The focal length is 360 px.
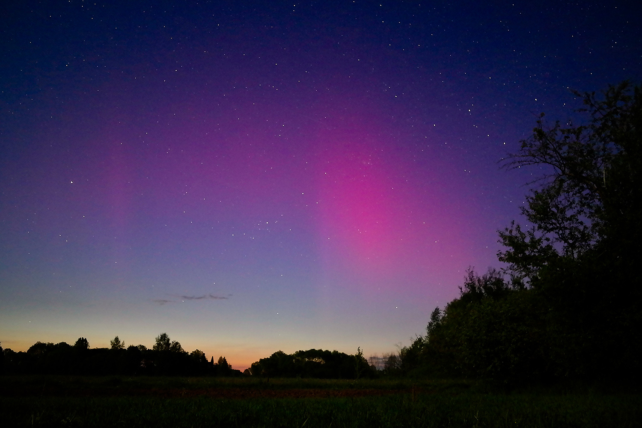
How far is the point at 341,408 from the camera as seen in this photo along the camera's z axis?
29.3 ft

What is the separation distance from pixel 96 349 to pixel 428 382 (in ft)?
203

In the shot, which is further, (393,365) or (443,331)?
(393,365)

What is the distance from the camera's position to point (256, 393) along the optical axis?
2409 centimetres

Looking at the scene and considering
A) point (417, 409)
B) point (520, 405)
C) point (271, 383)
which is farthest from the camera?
point (271, 383)

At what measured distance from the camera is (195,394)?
21.1 meters

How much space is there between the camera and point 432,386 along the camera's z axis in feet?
92.6

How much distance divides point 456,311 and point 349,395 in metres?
26.9

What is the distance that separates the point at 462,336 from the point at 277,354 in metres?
63.2

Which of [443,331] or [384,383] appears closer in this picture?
[384,383]

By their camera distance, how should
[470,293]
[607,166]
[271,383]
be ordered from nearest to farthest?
[607,166], [271,383], [470,293]

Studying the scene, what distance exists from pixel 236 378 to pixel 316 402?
34.8 metres

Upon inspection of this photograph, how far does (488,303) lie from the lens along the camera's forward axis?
26.2 meters

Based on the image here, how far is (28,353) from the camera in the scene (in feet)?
219

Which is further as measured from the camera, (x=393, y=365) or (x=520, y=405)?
(x=393, y=365)

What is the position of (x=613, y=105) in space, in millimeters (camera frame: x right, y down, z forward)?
(15183, -5601, 18766)

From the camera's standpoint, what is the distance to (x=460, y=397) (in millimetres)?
14227

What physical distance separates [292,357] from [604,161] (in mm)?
70023

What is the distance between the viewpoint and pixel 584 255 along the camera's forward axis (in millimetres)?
16953

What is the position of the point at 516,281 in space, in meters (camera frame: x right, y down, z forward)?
(10.90, 3.76, 20.20)

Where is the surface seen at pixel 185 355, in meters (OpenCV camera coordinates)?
(-27.18, 28.47, 72.88)

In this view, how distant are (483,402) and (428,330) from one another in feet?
167

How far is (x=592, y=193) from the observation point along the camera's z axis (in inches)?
751
